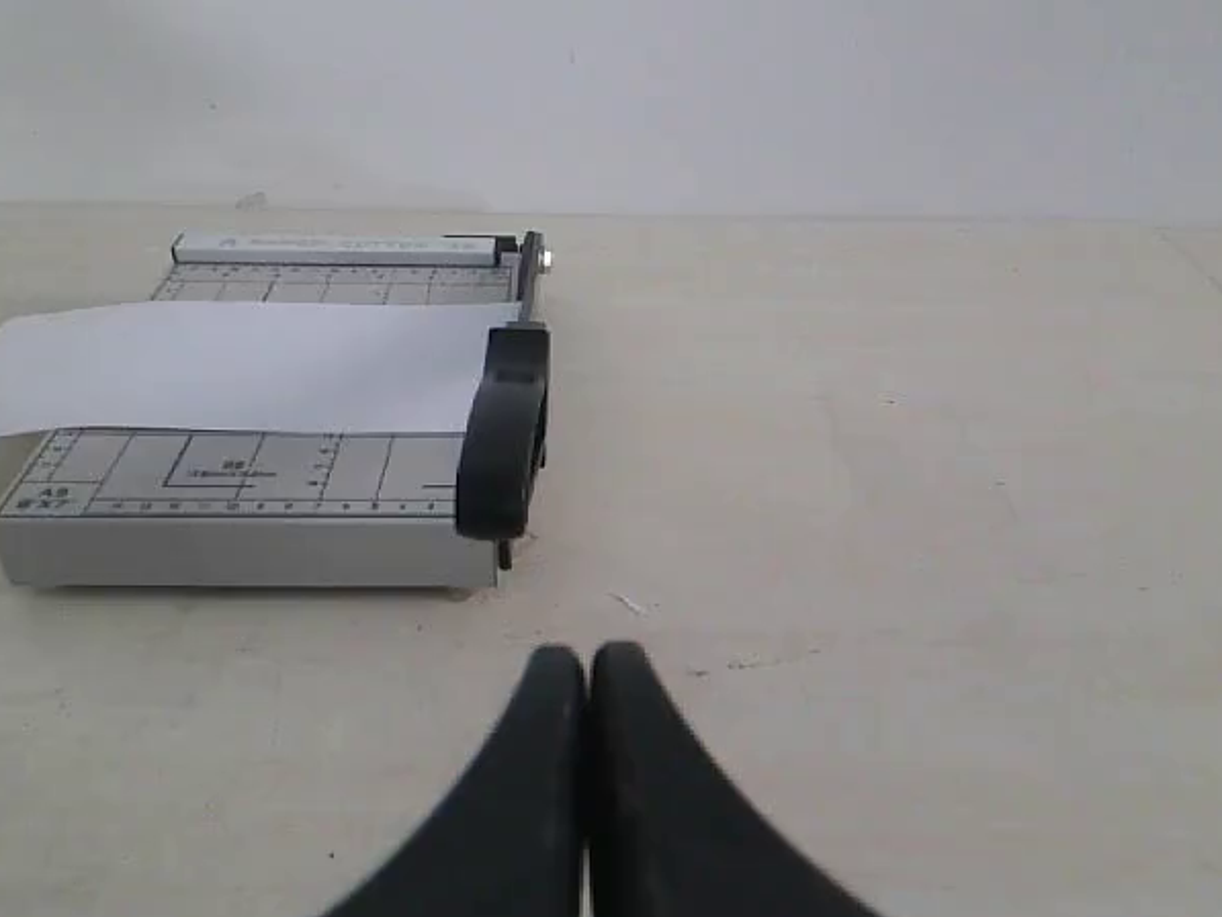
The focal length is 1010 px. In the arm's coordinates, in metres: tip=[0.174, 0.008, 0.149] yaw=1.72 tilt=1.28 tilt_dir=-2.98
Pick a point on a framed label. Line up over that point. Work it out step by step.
Framed label: at (238, 469)
Where the gripper would land: below the image
Gap right in the image ≈ -0.131 m
Gap up in the image ≈ 0.223 m
Image right, in the arm's axes = (cos(yaw), sin(yaw)) = (cos(1.72), sin(1.72)) = (-0.149, 0.989)
Image up, in the arm's axes = (-sin(yaw), cos(yaw)) = (-0.989, -0.149)
Move = gap right × image right + gap up × image up = -0.131 × (-0.149, 0.989) + 0.223 × (-0.989, -0.149) = (-0.201, -0.163) m
Target = tip + move = (0.174, 0.008) + (-0.201, -0.163) = (-0.027, -0.155) m
Length of the move = √((-0.201)² + (-0.163)²) = 0.259 m
Lined up already (within 0.02 m)? 0.259 ≥ 0.02, so no
